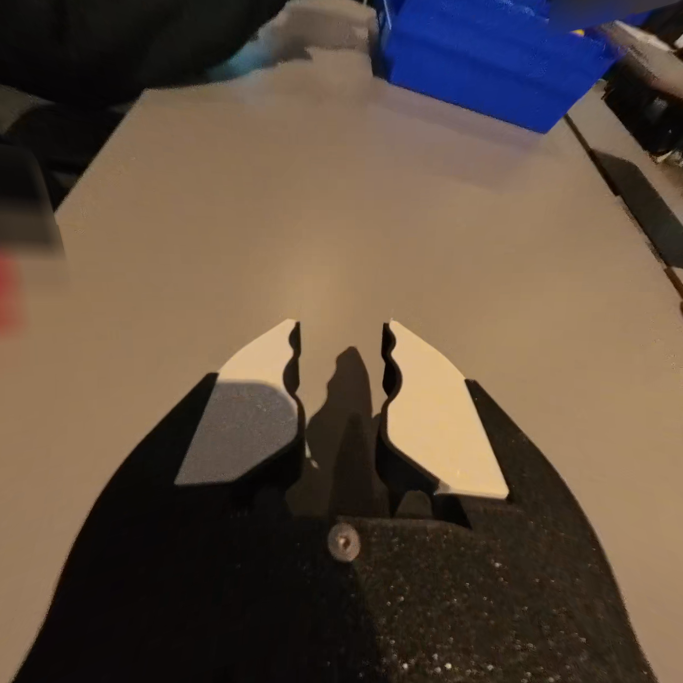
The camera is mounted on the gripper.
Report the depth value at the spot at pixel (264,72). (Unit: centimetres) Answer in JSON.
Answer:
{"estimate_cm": 32.5}
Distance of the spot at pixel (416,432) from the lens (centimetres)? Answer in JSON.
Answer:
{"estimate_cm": 7.2}
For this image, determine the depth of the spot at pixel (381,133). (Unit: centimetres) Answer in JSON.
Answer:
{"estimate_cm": 32.8}
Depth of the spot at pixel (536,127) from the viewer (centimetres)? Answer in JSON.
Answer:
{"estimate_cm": 43.9}
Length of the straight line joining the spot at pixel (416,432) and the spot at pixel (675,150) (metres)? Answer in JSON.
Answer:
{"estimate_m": 5.428}
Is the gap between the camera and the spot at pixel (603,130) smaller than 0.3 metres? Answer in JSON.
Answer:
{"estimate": false}
